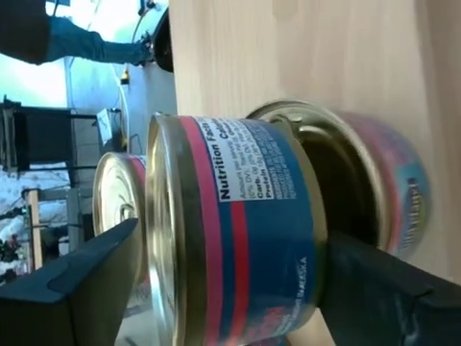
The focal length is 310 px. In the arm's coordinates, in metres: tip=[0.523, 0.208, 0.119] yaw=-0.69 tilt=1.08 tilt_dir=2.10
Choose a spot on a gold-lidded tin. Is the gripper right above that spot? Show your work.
Gold-lidded tin: at (116, 206)
Spot straight below the gripper: (349, 213)
Error right in the picture ≈ -0.087 m
Error up in the picture ≈ 0.000 m
Picture right, in the arm's axes = (cos(yaw), sin(yaw)) = (cos(-0.69), sin(-0.69)) = (0.771, -0.637)
Picture up, in the arm's axes = (-sin(yaw), cos(yaw)) = (0.637, 0.771)
Move = error right × picture right + error up × picture up = -0.087 × (0.771, -0.637) + 0.000 × (0.637, 0.771) = (-0.067, 0.055) m
Goal = tip + move = (0.523, 0.208) + (-0.067, 0.055) = (0.456, 0.263) m
Length of the move = √((-0.067)² + 0.055²) = 0.087 m
Lined up (within 0.02 m)? 0.087 ≥ 0.02, so no
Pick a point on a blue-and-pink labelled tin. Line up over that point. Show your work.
Blue-and-pink labelled tin: at (235, 221)
Spot straight below the gripper: (349, 213)
Error right in the picture ≈ 0.026 m (as if seen from straight overhead; perspective puts the point's pixel left of the landing spot)
Error up in the picture ≈ 0.008 m (as if seen from straight overhead; perspective puts the point's pixel below the landing spot)
Picture right, in the arm's axes = (cos(yaw), sin(yaw)) = (cos(-0.69), sin(-0.69)) = (0.771, -0.637)
Picture up, in the arm's axes = (-sin(yaw), cos(yaw)) = (0.637, 0.771)
Move = error right × picture right + error up × picture up = 0.026 × (0.771, -0.637) + 0.008 × (0.637, 0.771) = (0.025, -0.010) m
Goal = tip + move = (0.523, 0.208) + (0.025, -0.010) = (0.548, 0.198) m
Length of the move = √(0.025² + (-0.010)²) = 0.027 m
Lined up before the move (within 0.02 m)? 0.027 ≥ 0.02, so no
